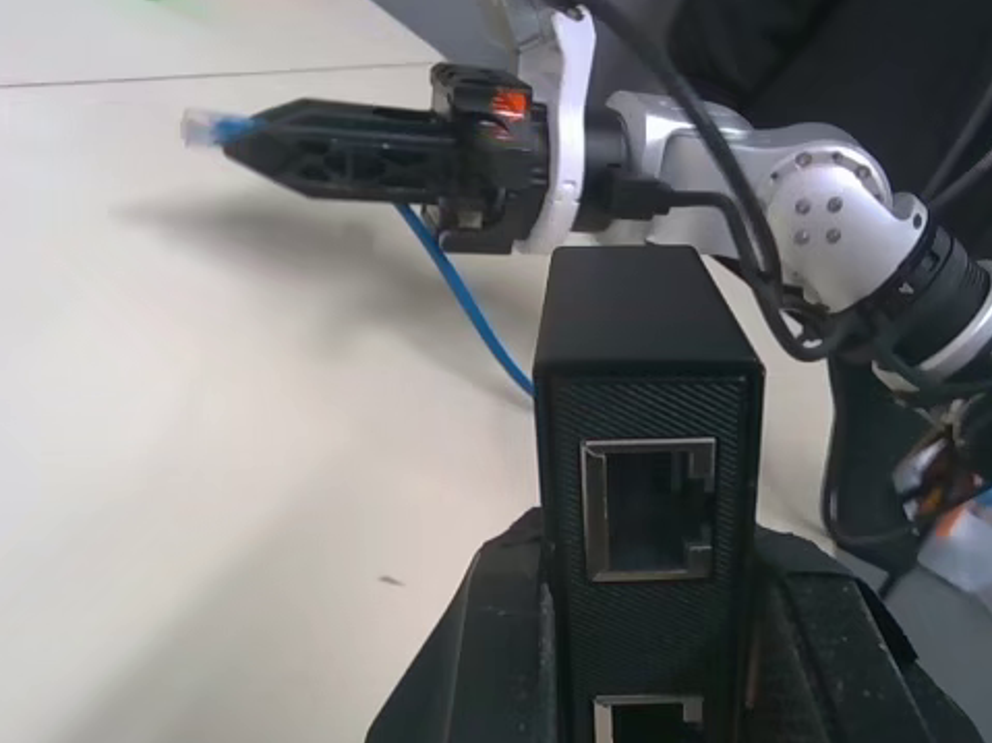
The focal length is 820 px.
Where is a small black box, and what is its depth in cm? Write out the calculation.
Location: (649, 516)
Opposite edges: (546, 545), (751, 538)
Apparent size = √((751 - 546)² + (545 - 538)²) = 205 px
Actual size ≈ 2.0 cm
Distance = focal length · actual size / apparent size = 820 · 2.0 / 205 = 8.0 cm
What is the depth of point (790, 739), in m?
0.07
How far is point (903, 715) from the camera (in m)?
0.06
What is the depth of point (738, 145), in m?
0.32
